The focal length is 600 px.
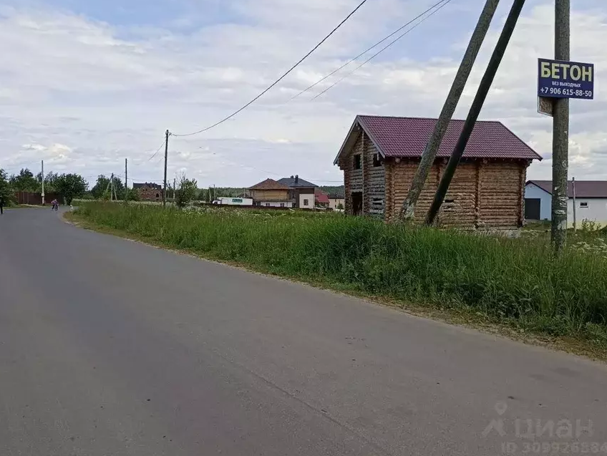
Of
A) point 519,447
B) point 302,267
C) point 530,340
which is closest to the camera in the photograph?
point 519,447

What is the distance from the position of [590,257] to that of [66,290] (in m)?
7.94

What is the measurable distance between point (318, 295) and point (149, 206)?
2395cm

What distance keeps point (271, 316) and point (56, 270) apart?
254 inches

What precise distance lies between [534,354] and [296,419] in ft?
9.72

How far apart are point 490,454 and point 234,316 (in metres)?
4.57

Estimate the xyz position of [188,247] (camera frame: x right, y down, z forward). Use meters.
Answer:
(-3.52, 0.59, 18.30)

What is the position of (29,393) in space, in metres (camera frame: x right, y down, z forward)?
(-2.24, 1.36, 4.90)

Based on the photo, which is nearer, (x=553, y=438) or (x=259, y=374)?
(x=553, y=438)

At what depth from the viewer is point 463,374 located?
5409mm

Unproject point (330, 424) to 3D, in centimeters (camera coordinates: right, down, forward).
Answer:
(19, 140, 423)

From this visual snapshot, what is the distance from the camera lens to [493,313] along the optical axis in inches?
305

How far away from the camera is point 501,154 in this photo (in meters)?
26.5

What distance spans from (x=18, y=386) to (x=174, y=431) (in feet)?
5.87

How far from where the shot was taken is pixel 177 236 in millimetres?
19697

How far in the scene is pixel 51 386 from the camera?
200 inches

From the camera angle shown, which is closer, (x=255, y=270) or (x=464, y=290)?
(x=464, y=290)

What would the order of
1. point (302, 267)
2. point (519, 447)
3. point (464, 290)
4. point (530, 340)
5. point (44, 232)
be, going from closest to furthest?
point (519, 447) → point (530, 340) → point (464, 290) → point (302, 267) → point (44, 232)

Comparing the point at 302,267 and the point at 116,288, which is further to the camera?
the point at 302,267

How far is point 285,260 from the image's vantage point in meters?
13.0

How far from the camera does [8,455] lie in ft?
12.5

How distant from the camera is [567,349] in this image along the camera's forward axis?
6268mm

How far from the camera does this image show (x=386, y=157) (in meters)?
24.2
